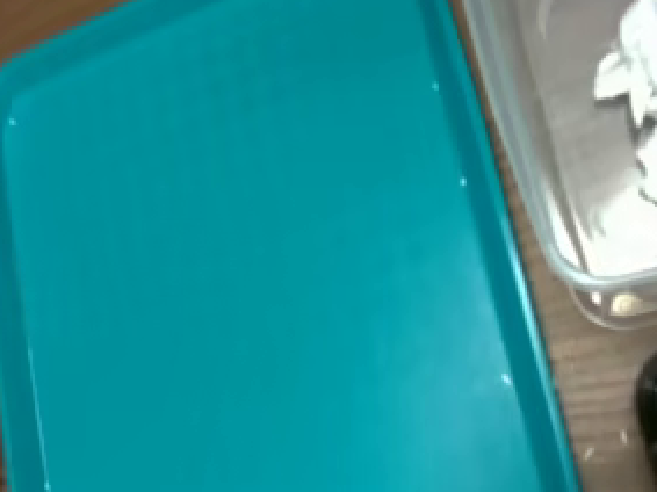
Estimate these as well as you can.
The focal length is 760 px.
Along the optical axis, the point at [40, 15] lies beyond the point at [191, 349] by 3.4 inches.
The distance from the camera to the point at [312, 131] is 15.8 inches.
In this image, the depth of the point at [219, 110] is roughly 16.7 inches.
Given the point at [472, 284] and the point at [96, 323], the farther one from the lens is the point at [96, 323].
